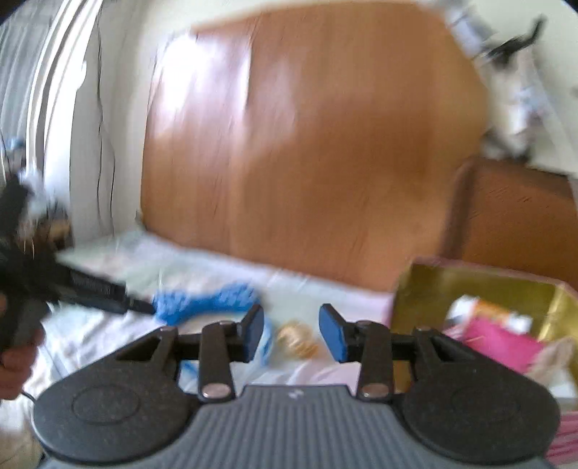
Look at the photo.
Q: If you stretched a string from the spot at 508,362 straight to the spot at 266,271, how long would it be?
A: 41.2 cm
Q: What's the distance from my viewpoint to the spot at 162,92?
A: 54.4 cm
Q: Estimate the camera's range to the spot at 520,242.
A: 30.3 cm
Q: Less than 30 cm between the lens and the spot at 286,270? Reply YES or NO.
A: NO
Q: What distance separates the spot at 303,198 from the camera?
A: 45.2 cm
